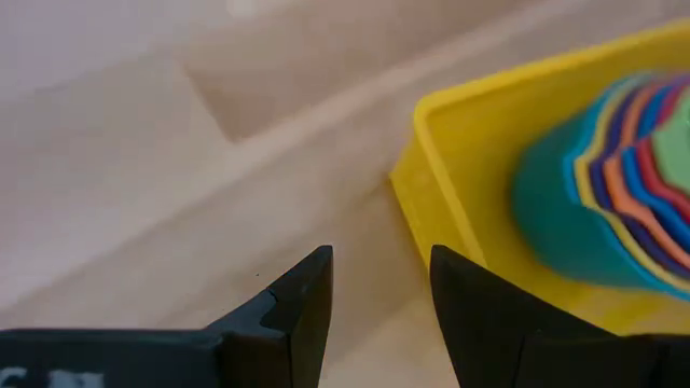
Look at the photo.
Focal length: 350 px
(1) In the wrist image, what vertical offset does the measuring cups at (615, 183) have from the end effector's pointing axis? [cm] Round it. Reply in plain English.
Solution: Moving 2 cm up aligns it.
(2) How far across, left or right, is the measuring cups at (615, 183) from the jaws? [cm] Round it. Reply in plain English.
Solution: 8 cm to the right, roughly.
